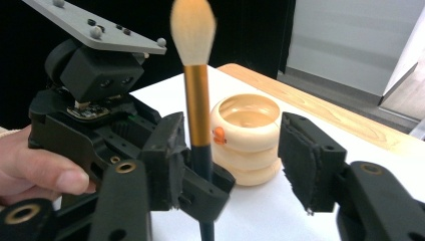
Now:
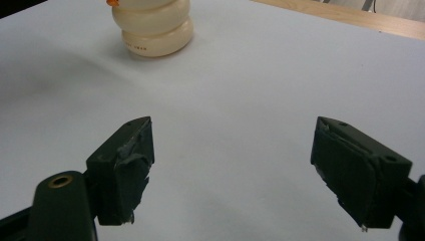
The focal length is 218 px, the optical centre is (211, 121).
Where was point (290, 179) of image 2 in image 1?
out of view
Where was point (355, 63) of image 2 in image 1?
out of view
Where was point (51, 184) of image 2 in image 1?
on the gripper
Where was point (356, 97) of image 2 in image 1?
out of view
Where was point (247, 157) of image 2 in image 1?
out of view
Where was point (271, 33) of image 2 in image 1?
hidden
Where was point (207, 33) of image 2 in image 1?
hidden
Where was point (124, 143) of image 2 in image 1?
on the gripper
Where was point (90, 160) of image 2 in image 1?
on the gripper
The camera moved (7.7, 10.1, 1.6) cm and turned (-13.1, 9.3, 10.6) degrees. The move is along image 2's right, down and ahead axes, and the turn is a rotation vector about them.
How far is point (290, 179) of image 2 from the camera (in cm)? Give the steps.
Same point in image 1: out of view, so can't triangulate
Depth ~ 17.9 cm
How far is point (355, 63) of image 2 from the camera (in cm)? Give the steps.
Same point in image 1: out of view, so can't triangulate
Depth ~ 26.2 cm
